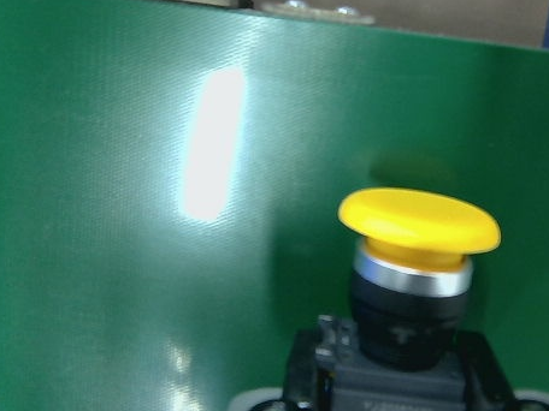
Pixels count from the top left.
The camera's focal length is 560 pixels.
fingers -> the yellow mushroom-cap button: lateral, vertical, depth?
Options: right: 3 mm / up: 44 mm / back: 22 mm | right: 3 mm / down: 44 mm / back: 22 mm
right: 3 mm / up: 44 mm / back: 22 mm
